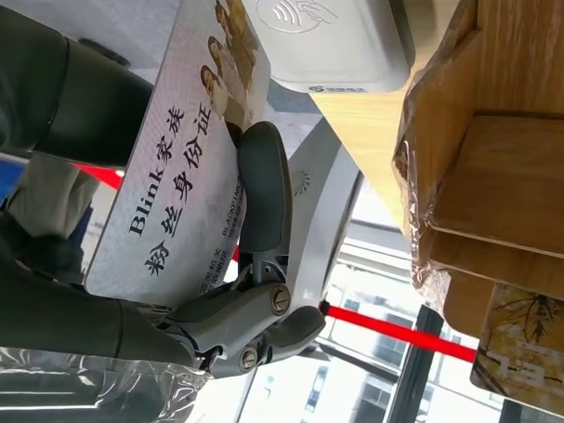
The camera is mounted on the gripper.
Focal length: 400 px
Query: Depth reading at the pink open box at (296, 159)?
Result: I can't find the pink open box in this picture.
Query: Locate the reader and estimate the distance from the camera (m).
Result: (329, 37), 0.20 meters
